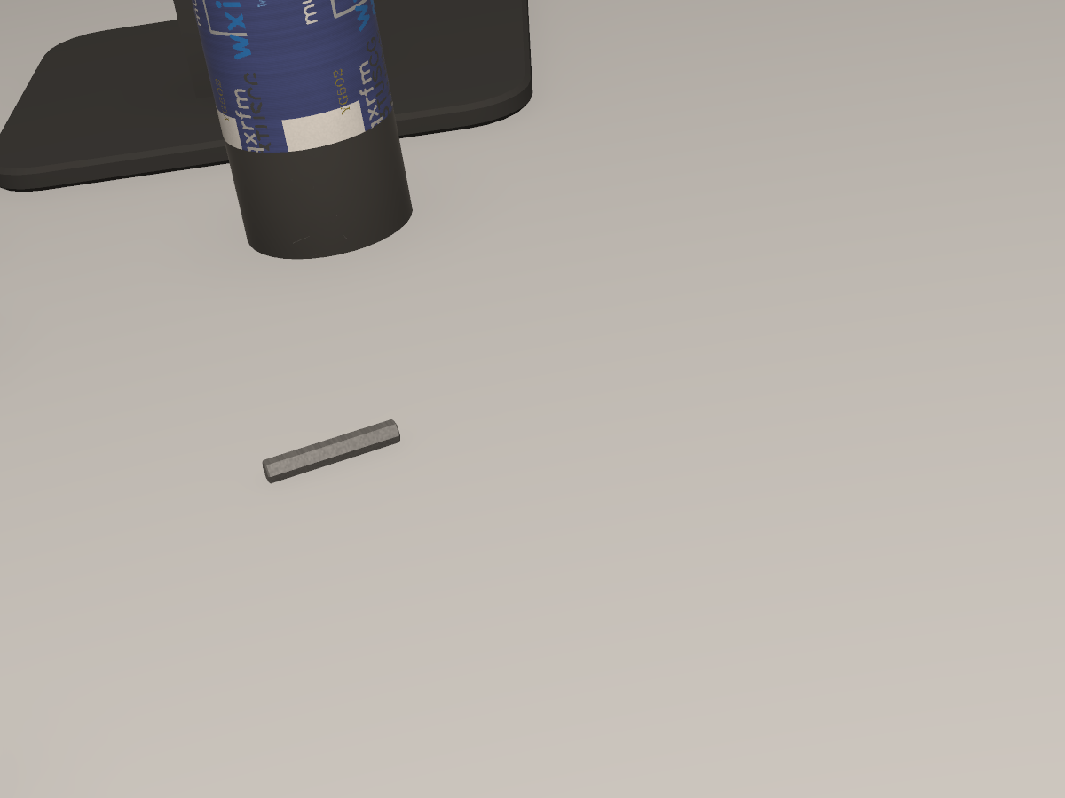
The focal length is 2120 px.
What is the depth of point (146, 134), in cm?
83.7
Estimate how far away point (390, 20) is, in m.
0.919
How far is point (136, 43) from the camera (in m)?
0.945
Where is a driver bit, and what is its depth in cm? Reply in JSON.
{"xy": [331, 451], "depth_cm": 59.8}
